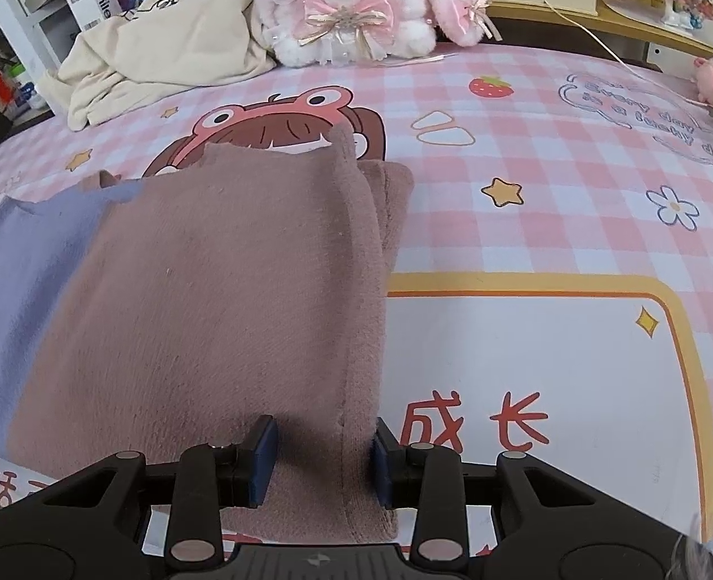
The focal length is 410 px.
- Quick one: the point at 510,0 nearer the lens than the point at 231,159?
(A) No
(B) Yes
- (A) No
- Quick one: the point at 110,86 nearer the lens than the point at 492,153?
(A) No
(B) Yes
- (A) No
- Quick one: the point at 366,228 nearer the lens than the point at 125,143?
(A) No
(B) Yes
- (B) Yes
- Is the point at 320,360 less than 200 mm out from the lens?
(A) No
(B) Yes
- (B) Yes
